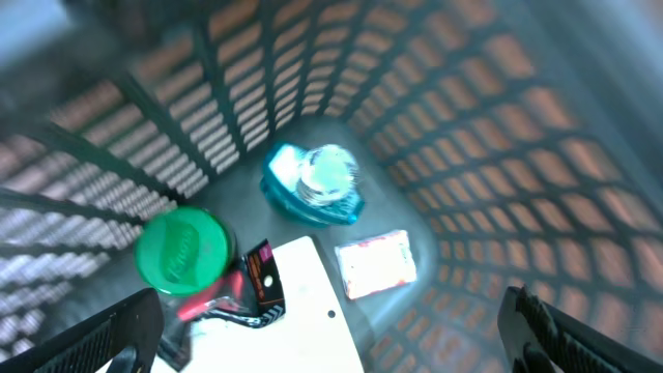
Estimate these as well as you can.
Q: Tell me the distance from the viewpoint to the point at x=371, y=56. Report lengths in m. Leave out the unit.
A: 0.25
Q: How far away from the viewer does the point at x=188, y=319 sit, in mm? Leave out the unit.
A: 303
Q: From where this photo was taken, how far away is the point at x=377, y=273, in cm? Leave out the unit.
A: 33
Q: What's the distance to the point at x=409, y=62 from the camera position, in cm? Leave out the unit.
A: 23
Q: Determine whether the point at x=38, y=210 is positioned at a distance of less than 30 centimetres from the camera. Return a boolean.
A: true
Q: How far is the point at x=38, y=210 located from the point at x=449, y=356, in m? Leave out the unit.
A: 0.29
